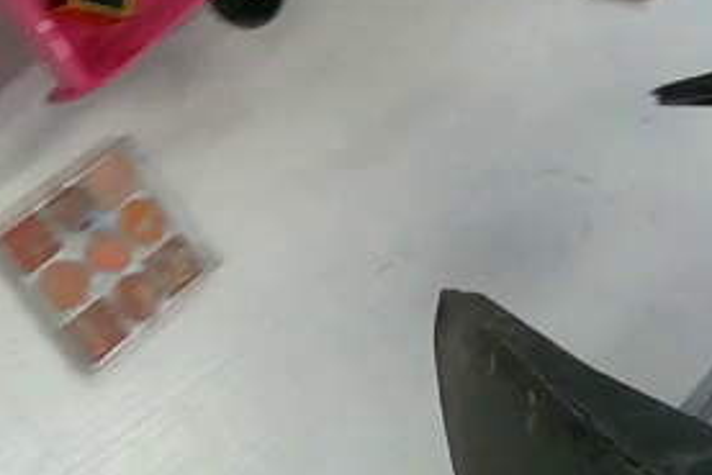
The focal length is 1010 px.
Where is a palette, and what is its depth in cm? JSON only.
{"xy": [98, 252], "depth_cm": 39.1}
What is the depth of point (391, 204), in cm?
46.3
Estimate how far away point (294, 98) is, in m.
0.450
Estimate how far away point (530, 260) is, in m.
0.494
